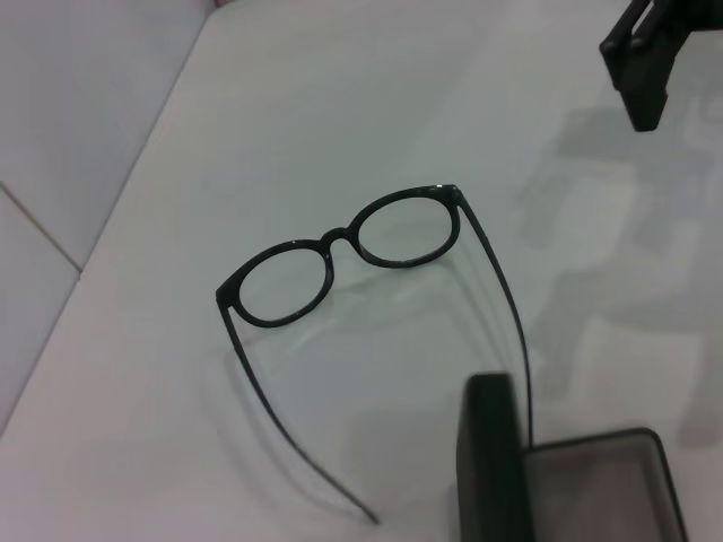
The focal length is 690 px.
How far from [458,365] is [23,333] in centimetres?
27.0

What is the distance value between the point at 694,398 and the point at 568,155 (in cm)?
17.2

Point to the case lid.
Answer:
[494, 453]

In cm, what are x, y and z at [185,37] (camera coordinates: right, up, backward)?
(-15.9, 22.4, -65.5)

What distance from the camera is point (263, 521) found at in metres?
0.324

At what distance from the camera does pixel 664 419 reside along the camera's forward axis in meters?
0.293

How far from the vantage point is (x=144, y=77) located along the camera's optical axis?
0.583 m

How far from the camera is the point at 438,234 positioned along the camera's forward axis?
1.330 ft

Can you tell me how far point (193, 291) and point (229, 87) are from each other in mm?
230

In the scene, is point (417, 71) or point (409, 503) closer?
point (409, 503)

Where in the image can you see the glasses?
[337, 235]

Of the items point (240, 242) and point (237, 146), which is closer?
point (240, 242)

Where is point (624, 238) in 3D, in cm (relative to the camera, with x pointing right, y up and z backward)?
(14.1, 1.9, -36.1)

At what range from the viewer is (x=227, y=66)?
0.619 metres

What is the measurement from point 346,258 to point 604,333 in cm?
15.6

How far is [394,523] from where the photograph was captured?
0.302 m

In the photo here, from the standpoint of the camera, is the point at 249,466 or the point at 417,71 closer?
the point at 249,466

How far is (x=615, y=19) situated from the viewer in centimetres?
48.3

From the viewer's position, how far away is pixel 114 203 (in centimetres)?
52.3
